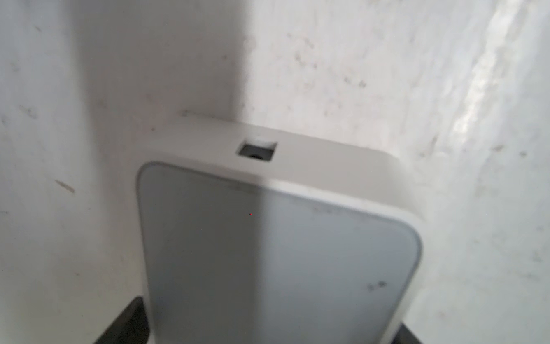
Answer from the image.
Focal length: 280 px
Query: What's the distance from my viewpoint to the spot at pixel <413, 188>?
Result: 7.0 centimetres
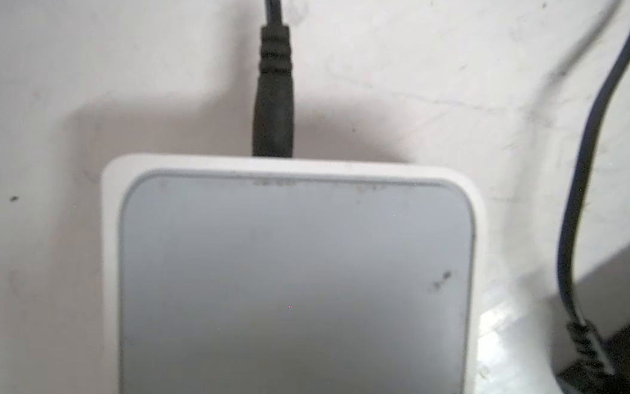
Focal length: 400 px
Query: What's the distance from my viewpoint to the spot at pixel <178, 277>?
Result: 7.0 centimetres
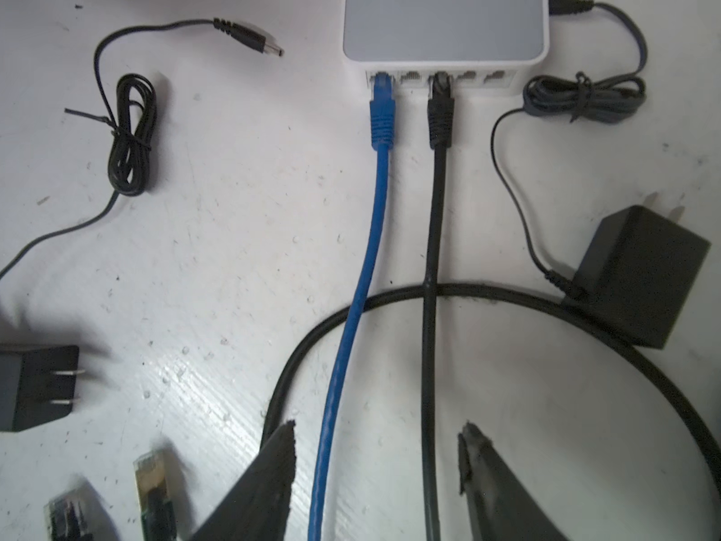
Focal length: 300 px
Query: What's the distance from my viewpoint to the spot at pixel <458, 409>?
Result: 14.9 centimetres
